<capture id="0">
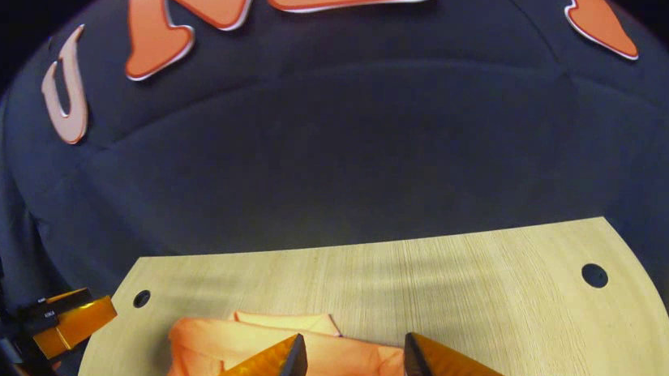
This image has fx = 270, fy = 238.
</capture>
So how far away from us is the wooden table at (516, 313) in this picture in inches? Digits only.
9.0
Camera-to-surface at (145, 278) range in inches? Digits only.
18.0
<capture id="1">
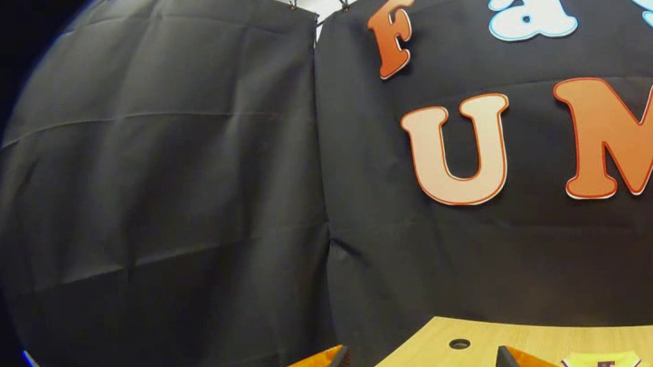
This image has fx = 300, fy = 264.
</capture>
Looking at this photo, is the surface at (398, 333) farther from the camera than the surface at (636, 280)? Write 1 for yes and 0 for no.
1
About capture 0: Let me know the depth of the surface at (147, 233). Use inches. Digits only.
18.4
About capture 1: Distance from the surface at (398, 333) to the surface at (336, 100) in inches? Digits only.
36.1
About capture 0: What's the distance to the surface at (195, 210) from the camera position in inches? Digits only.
15.9
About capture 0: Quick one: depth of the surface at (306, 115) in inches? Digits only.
11.3
